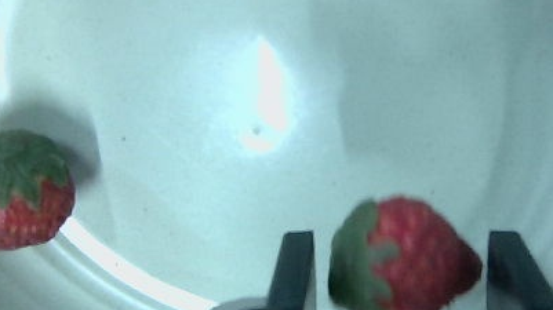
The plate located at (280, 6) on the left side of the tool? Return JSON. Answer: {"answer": true}
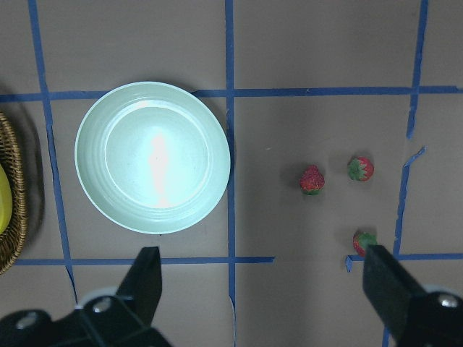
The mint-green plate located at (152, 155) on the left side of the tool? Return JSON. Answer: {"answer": true}
